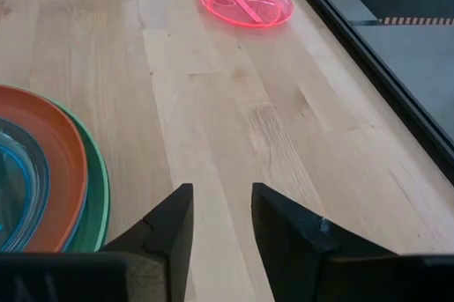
how far forward along the gripper's pointing direction is the red-orange plate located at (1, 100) relative to the finger tips 0.142 m.
Lateral offset, tool tip to the red-orange plate? Roughly 0.174 m to the left.
